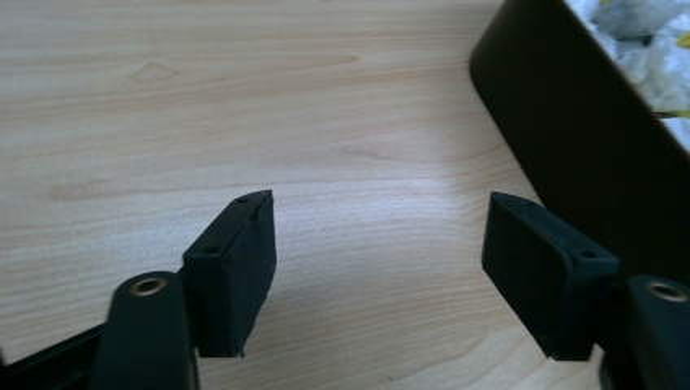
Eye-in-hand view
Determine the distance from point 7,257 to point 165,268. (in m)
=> As the crow flies, point 7,257 to point 165,268 is 0.052 m.
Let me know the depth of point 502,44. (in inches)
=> Point 502,44 lies at roughly 7.0 in from the camera.
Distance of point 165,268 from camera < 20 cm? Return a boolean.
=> true
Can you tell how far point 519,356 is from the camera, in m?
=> The estimated depth of point 519,356 from the camera is 0.141 m.
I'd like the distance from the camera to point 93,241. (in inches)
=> From the viewpoint of this photo, point 93,241 is 5.1 in away.
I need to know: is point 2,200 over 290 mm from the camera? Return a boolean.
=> false
